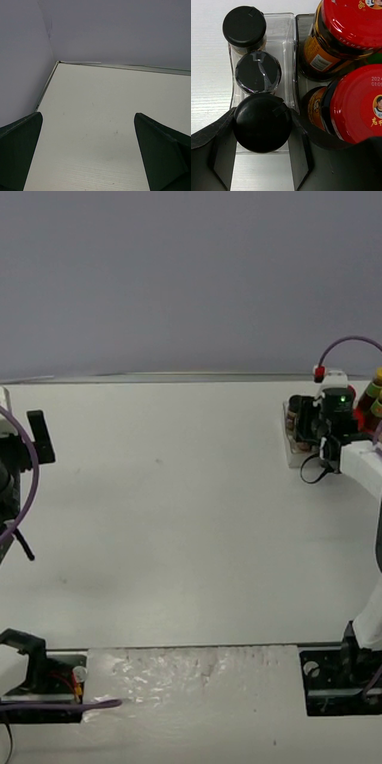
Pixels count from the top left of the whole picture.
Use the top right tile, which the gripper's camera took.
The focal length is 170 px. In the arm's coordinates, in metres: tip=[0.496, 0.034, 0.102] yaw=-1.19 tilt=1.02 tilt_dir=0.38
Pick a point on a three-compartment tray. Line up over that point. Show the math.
Three-compartment tray: pixel (285, 45)
Spot straight below the gripper: (262, 111)
Gap right in the image ≈ 0.034 m
Gap up in the image ≈ 0.102 m
Image right, in the arm's axes = (cos(yaw), sin(yaw)) = (cos(-1.19), sin(-1.19)) = (0.372, -0.928)
Image up, in the arm's axes = (-sin(yaw), cos(yaw)) = (0.928, 0.372)
Move = gap right · image right + gap up · image up = 0.034 · (0.372, -0.928) + 0.102 · (0.928, 0.372) = (0.107, 0.006) m
Target = tip + move = (0.496, 0.034) + (0.107, 0.006) = (0.603, 0.040) m
Distance to move = √(0.107² + 0.006²) = 0.107 m
Already lined up (within 0.02 m)? 0.107 ≥ 0.02, so no
